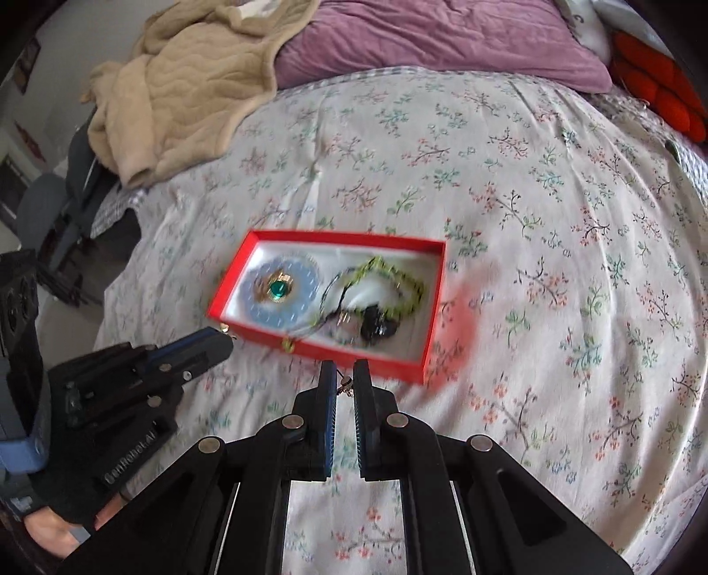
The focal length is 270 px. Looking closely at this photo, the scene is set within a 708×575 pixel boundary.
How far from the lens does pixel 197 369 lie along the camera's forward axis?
0.136 meters

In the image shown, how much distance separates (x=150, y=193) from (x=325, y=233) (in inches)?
26.49

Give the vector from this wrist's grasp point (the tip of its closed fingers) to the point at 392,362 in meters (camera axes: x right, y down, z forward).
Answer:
(0.026, 0.001, 0.027)

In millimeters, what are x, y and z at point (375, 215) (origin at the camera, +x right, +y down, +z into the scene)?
(30, -89, 280)

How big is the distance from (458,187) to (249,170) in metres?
0.327

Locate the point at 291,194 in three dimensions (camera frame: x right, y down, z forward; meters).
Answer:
(-0.071, -0.134, 0.327)

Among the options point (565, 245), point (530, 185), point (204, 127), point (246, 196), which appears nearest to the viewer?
point (565, 245)

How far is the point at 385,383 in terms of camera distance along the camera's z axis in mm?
205

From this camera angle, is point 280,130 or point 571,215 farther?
point 280,130

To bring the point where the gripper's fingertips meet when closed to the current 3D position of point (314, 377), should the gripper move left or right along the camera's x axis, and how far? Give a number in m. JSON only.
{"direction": "left", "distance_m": 0.028}

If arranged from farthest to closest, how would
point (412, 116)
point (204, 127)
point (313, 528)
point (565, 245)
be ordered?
point (204, 127) > point (412, 116) > point (565, 245) > point (313, 528)

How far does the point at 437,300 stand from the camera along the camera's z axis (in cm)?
16.3

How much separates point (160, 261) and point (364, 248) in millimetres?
391

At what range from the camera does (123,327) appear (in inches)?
13.89

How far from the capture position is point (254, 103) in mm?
451

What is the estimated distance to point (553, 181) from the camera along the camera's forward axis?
225 mm

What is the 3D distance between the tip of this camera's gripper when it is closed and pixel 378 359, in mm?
33

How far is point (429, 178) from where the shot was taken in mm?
278

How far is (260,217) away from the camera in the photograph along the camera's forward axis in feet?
1.068

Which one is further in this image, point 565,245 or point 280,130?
point 280,130

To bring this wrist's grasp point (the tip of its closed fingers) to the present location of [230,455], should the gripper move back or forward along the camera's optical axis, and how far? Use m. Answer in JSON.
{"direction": "back", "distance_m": 0.063}

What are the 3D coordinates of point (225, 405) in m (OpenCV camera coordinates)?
(-0.116, 0.102, 0.230)

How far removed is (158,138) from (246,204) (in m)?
0.524

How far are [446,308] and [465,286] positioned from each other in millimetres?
27

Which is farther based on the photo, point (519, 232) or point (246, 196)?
point (246, 196)

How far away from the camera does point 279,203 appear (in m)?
0.324

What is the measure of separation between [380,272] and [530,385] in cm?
14.7
